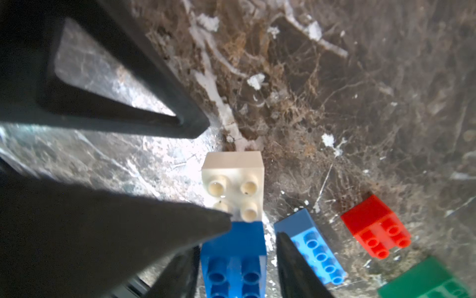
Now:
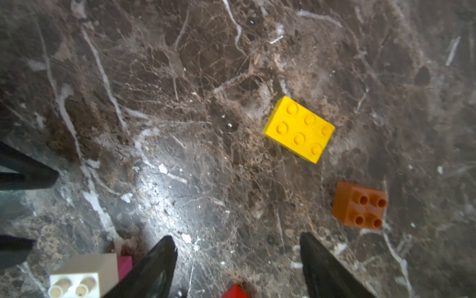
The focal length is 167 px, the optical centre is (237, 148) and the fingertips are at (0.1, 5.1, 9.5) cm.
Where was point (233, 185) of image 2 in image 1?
[416, 62]
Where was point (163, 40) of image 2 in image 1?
out of view
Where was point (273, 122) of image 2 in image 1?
out of view
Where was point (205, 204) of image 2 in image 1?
[365, 93]
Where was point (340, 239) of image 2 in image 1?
out of view
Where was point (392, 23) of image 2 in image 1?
out of view
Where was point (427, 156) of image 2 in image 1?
out of view
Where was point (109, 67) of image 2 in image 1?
out of view
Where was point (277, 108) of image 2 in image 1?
out of view
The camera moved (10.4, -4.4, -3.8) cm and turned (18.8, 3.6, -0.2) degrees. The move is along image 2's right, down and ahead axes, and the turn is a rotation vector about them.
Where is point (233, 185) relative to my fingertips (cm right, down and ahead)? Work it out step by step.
Match in image 1: (416, 62)
Lens distortion: small
Corrected for the turn = (416, 62) rotated by (-18.8, -3.6, 0.2) degrees = (380, 127)
Shift in x = 380 - 233 = 147 px
Pixels from centre = 380 - 237 = 143 px
Depth = (focal length · move right - pixels from centre · move ahead) / shift = (167 · 10.4 - 143 · (-3.8)) / 147 = (1736.8 - (-543.4)) / 147 = 2280.2 / 147 = 15.5 cm
Right of the camera ≈ -0.4 cm
Down from the camera ≈ 3.2 cm
Offset = (right, down, depth) - fingertips = (-0.4, 3.2, 15.5) - (0.1, 5.1, 9.5) = (-0.5, -1.9, 6.0) cm
Would the fingertips close on that exact spot? no
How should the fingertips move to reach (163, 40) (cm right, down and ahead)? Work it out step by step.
Match in image 1: out of view, so can't triangulate
Depth by eye ≈ 14.1 cm
Right of the camera ≈ -6.3 cm
Down from the camera ≈ -8.5 cm
Offset = (right, down, depth) - fingertips = (-6.3, -8.5, 14.1) - (0.1, 5.1, 9.5) = (-6.4, -13.6, 4.6) cm
Would the fingertips close on that exact spot? no
